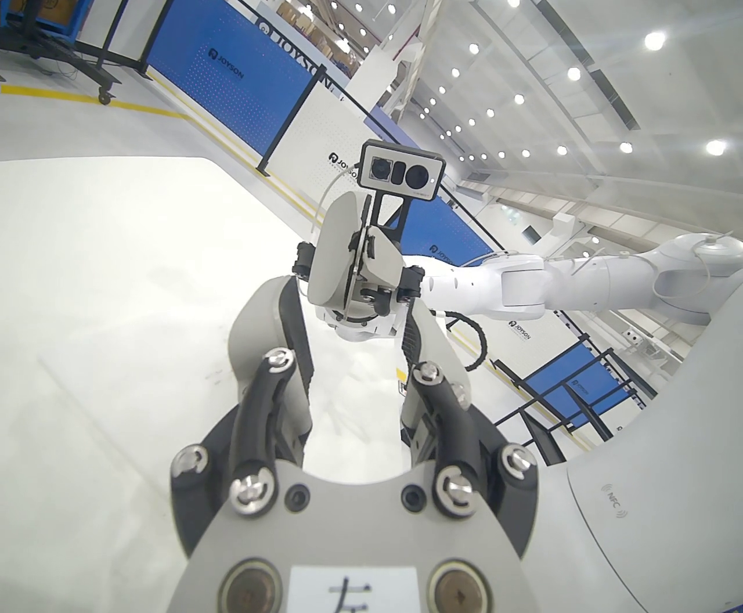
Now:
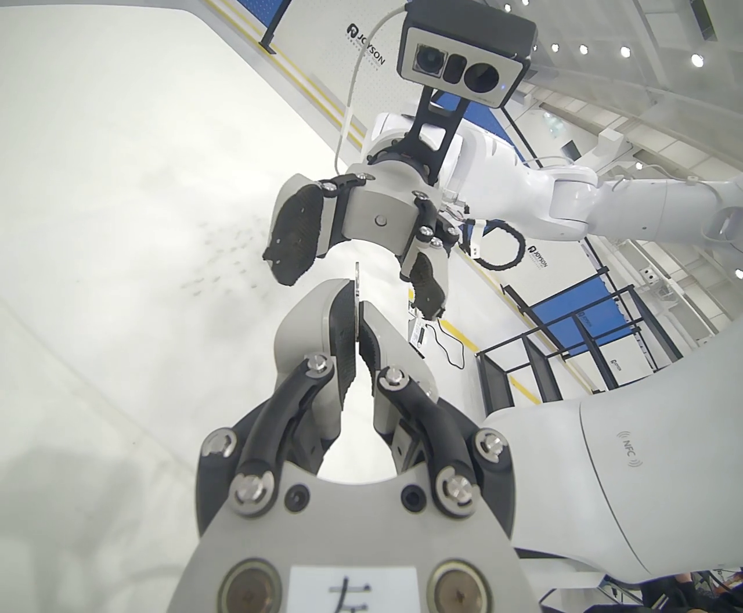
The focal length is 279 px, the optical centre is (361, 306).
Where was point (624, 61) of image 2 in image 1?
[562, 158]
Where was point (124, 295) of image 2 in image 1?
[158, 387]
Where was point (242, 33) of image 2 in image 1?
[242, 161]
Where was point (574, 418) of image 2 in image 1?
[564, 482]
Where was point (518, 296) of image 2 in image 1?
[510, 370]
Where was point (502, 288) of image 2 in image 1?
[493, 363]
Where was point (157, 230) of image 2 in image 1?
[185, 332]
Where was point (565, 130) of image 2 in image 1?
[522, 218]
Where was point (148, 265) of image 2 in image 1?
[177, 361]
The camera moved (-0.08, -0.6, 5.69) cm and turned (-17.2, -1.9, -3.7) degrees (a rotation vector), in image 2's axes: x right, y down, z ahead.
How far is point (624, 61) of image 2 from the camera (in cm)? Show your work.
In image 1: (562, 158)
Lens distortion: too large to triangulate
Depth ~ 373.5 cm
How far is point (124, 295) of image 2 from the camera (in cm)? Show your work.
In image 1: (158, 387)
Lens distortion: too large to triangulate
Depth ~ 18.8 cm
